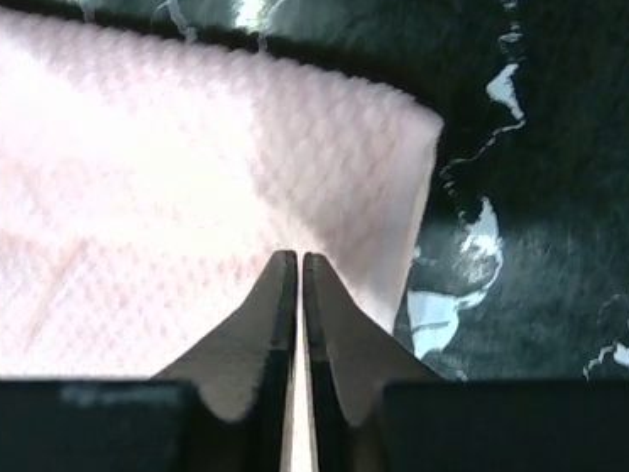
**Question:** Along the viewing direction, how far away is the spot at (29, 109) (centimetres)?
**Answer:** 16.7 cm

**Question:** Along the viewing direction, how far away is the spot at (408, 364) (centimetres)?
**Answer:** 8.7 cm

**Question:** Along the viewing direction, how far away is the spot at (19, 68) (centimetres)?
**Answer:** 16.1 cm

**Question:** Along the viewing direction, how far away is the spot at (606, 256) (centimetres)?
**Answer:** 14.9 cm

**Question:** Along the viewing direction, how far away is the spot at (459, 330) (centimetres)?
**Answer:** 17.0 cm

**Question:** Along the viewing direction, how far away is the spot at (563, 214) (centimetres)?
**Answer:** 14.7 cm

